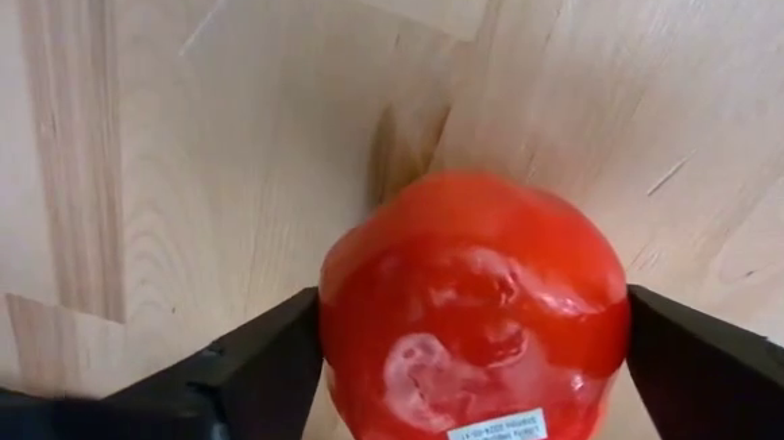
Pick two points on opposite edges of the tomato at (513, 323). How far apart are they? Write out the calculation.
True size ≈ 6.5 cm
Opposite edges: (321, 323), (628, 323)
Size in the image = 628 - 321 = 307 px
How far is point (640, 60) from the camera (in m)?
0.111
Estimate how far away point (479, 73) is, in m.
0.116
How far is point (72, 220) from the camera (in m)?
0.151
